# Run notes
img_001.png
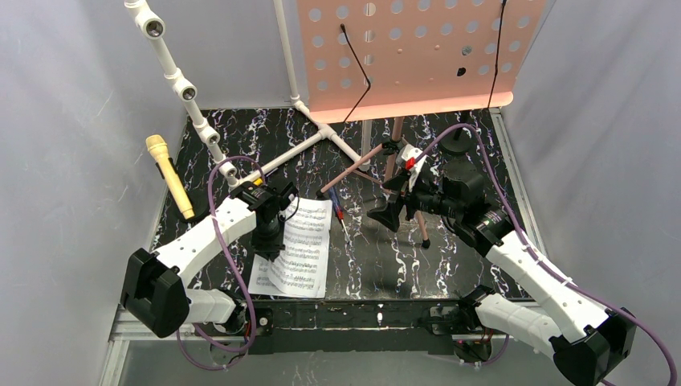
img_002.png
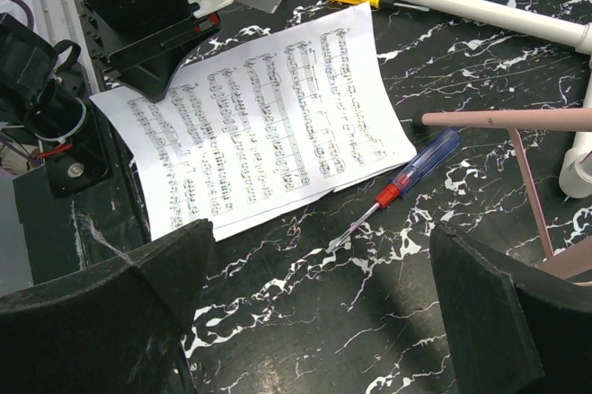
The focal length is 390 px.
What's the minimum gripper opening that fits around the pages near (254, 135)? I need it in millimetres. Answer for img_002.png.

197 mm

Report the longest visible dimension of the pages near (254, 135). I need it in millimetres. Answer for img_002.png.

304 mm

